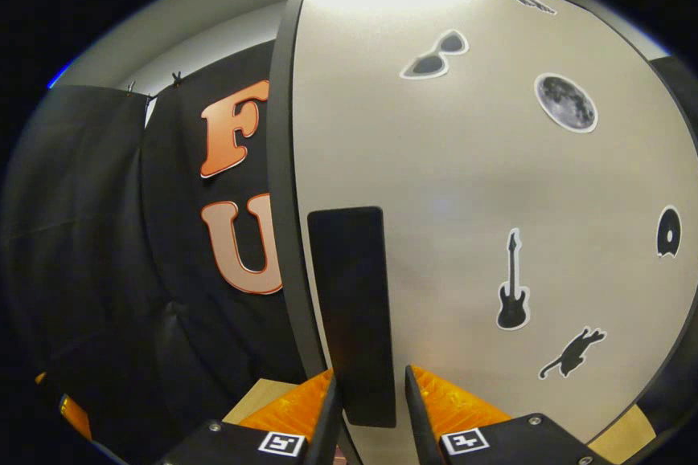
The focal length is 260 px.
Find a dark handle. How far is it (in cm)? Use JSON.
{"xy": [352, 310], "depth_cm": 11.2}
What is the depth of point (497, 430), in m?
0.061
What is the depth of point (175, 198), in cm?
46.8
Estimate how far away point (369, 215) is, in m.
0.101
